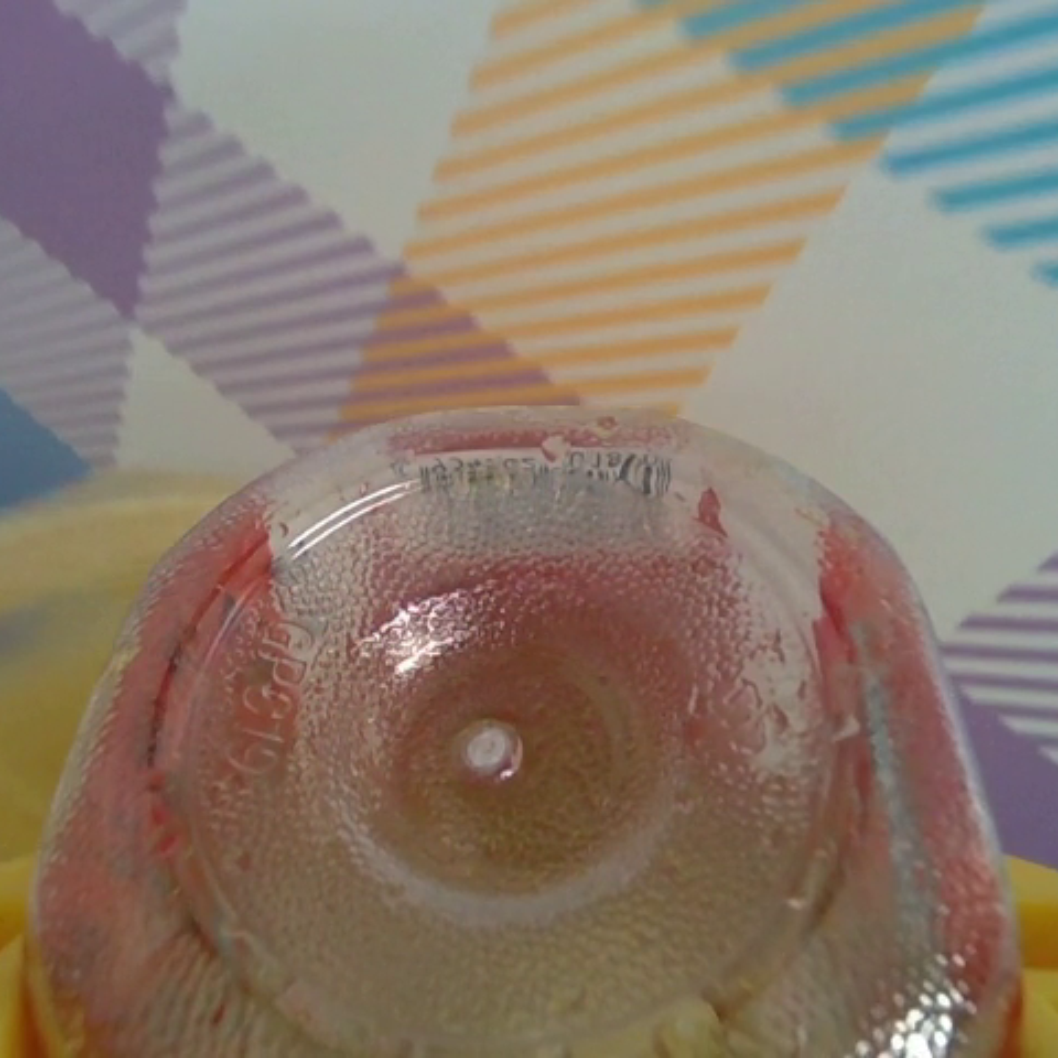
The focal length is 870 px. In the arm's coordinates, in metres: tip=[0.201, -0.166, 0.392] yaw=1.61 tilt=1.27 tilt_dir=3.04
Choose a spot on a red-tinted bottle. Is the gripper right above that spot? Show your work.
Red-tinted bottle: at (501, 750)
Going straight down, the gripper lands at: (503, 858)
Gap right in the image ~ -0.009 m
Gap up in the image ~ 0.000 m
Image right, in the arm's axes = (cos(yaw), sin(yaw)) = (cos(1.61), sin(1.61)) = (-0.039, 0.999)
Image up, in the arm's axes = (-sin(yaw), cos(yaw)) = (-0.999, -0.039)
Move = gap right * image right + gap up * image up = -0.009 * (-0.039, 0.999) + 0.000 * (-0.999, -0.039) = (0.000, -0.009) m
Target = tip + move = (0.201, -0.166) + (0.000, -0.009) = (0.201, -0.175) m
Distance to move = sqrt(0.000**2 + (-0.009)**2) = 0.009 m
Lined up (within 0.02 m)? 0.009 < 0.02, so yes
